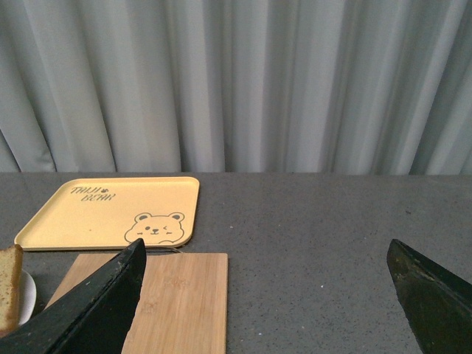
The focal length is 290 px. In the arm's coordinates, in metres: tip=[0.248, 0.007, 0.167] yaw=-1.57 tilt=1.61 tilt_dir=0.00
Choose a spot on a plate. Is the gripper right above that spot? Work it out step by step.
Plate: pixel (26, 283)
Spot straight below the gripper: below the image
Offset right in the image ≈ -0.309 m
Offset up in the image ≈ 0.213 m
Image right, in the arm's axes = (cos(yaw), sin(yaw)) = (cos(-1.57), sin(-1.57)) = (0.001, -1.000)
Image up, in the arm's axes = (-sin(yaw), cos(yaw)) = (1.000, 0.001)
Move = offset right * image right + offset up * image up = -0.309 * (0.001, -1.000) + 0.213 * (1.000, 0.001) = (0.213, 0.309) m
Goal = tip + move = (0.248, 0.007) + (0.213, 0.309) = (0.461, 0.316) m
Length of the move = sqrt(0.213^2 + 0.309^2) = 0.375 m
Lined up (within 0.02 m)? 0.375 >= 0.02, so no
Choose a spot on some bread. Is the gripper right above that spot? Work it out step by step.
Bread: pixel (10, 256)
Spot straight below the gripper: below the image
Offset right in the image ≈ -0.326 m
Offset up in the image ≈ 0.226 m
Image right, in the arm's axes = (cos(yaw), sin(yaw)) = (cos(-1.57), sin(-1.57)) = (0.001, -1.000)
Image up, in the arm's axes = (-sin(yaw), cos(yaw)) = (1.000, 0.001)
Move = offset right * image right + offset up * image up = -0.326 * (0.001, -1.000) + 0.226 * (1.000, 0.001) = (0.226, 0.326) m
Goal = tip + move = (0.248, 0.007) + (0.226, 0.326) = (0.474, 0.333) m
Length of the move = sqrt(0.226^2 + 0.326^2) = 0.397 m
Lined up (within 0.02 m)? 0.397 >= 0.02, so no
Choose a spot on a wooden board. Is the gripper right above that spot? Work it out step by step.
Wooden board: pixel (181, 310)
Spot straight below the gripper: below the image
Offset right in the image ≈ -0.088 m
Offset up in the image ≈ 0.179 m
Image right, in the arm's axes = (cos(yaw), sin(yaw)) = (cos(-1.57), sin(-1.57)) = (0.001, -1.000)
Image up, in the arm's axes = (-sin(yaw), cos(yaw)) = (1.000, 0.001)
Move = offset right * image right + offset up * image up = -0.088 * (0.001, -1.000) + 0.179 * (1.000, 0.001) = (0.179, 0.088) m
Goal = tip + move = (0.248, 0.007) + (0.179, 0.088) = (0.427, 0.095) m
Length of the move = sqrt(0.179^2 + 0.088^2) = 0.199 m
Lined up (within 0.02 m)? 0.199 >= 0.02, so no
